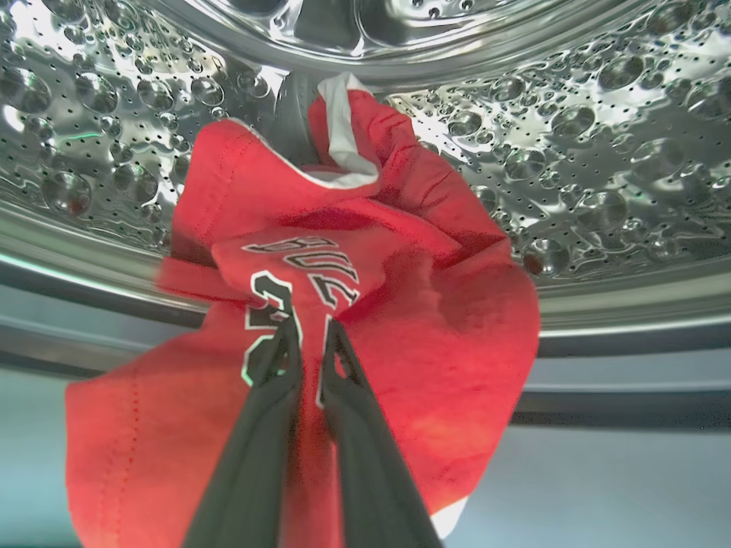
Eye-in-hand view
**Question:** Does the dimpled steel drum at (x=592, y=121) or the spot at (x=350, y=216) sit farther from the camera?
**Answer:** The dimpled steel drum at (x=592, y=121) is further.

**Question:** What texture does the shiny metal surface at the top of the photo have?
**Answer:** It is covered with round bumps of different sizes and tiny holes.

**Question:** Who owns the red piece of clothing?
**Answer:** The photo can't tell us who owns it.

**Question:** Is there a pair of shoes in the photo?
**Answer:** No, there are no shoes in view.

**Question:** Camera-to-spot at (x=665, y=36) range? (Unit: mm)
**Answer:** Maybe 252 millimeters.

